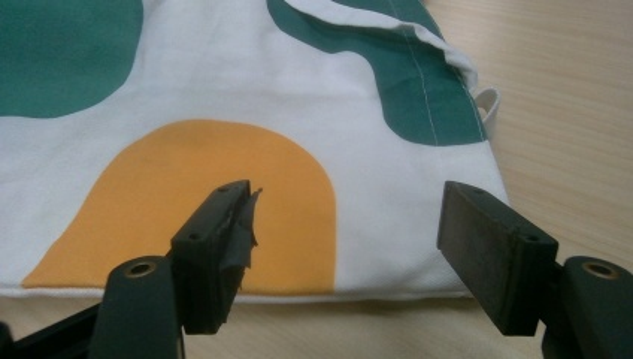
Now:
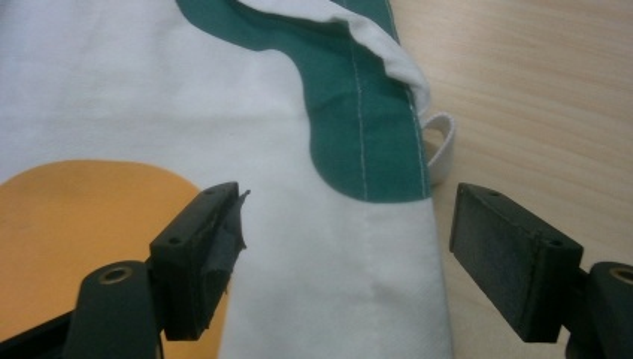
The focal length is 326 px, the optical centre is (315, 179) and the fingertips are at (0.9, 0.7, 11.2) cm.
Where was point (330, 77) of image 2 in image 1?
[396, 68]
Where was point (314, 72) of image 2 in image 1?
[383, 65]
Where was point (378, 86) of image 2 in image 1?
[436, 72]
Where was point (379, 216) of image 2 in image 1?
[448, 153]
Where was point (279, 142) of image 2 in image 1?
[358, 114]
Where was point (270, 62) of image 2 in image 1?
[344, 60]
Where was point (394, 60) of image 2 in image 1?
[451, 51]
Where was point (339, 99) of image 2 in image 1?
[406, 82]
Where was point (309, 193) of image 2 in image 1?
[388, 144]
